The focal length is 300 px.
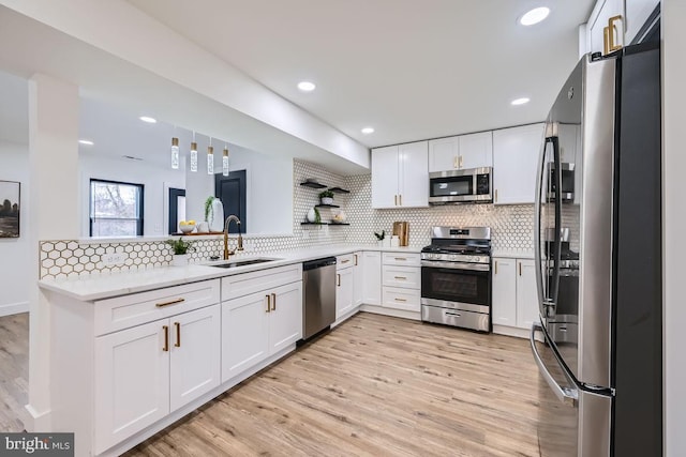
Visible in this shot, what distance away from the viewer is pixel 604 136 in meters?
0.92

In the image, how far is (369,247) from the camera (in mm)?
4254

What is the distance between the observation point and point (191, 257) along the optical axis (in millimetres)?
2625

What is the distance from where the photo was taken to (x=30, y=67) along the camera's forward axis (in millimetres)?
1668

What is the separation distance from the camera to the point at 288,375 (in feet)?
8.04

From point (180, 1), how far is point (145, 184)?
18.2 ft

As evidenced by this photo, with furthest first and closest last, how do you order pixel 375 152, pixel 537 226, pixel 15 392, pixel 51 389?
pixel 375 152 → pixel 15 392 → pixel 51 389 → pixel 537 226

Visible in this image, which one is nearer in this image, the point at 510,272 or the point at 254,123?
the point at 254,123

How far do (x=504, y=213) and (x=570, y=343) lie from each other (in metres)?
3.15

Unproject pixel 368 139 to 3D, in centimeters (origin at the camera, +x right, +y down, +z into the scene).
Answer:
(35, -123, 411)

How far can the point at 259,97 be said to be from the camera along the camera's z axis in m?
2.49

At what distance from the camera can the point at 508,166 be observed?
3.61 m

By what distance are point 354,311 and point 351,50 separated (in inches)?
124

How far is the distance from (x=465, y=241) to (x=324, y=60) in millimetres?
2911

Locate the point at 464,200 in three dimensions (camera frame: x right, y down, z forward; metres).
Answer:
(1.55, -0.35, 3.77)

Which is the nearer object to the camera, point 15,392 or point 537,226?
point 537,226

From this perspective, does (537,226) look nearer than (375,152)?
Yes

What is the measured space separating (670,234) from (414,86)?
2131 mm

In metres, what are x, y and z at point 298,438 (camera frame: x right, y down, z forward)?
(-0.26, 1.23, 1.73)

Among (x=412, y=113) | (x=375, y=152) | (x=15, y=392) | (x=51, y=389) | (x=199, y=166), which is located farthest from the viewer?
(x=199, y=166)

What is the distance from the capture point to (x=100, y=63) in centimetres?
165

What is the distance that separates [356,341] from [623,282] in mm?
2582

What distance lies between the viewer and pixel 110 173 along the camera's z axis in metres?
5.55
